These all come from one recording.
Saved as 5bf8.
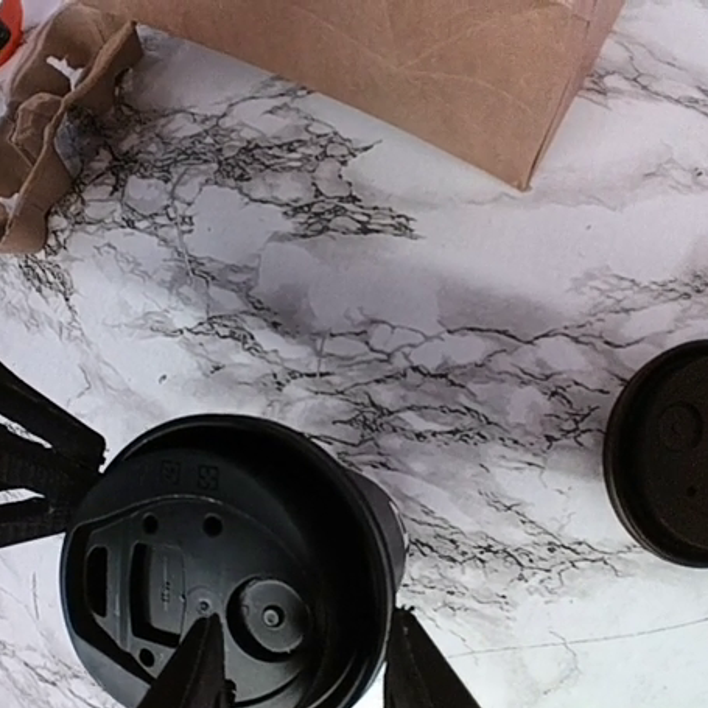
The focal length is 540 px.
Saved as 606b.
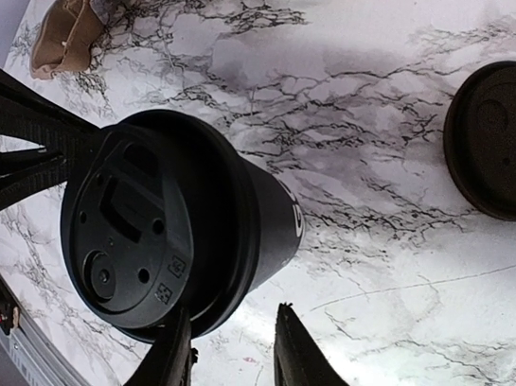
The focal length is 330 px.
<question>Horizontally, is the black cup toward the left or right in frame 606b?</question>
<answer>left</answer>
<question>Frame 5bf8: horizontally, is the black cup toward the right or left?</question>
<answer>left</answer>
